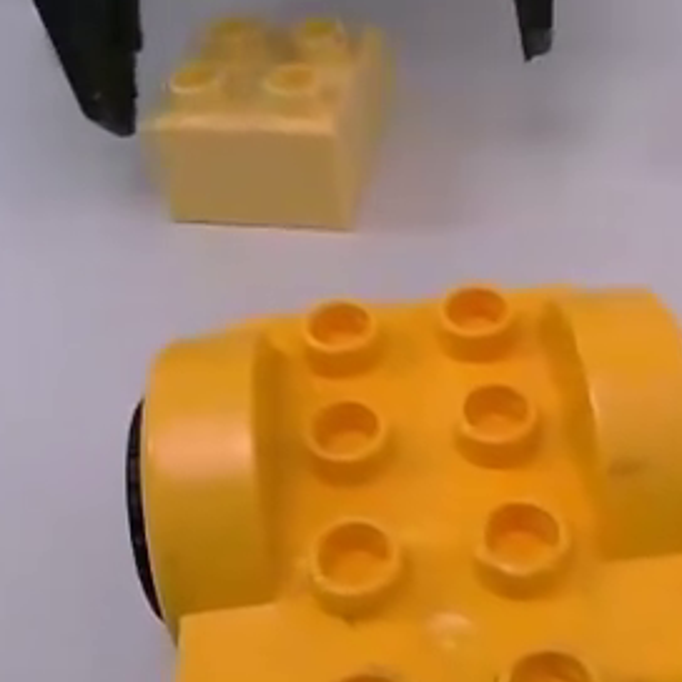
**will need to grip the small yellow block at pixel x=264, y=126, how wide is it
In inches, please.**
1.5

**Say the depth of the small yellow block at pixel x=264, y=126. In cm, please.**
15.4

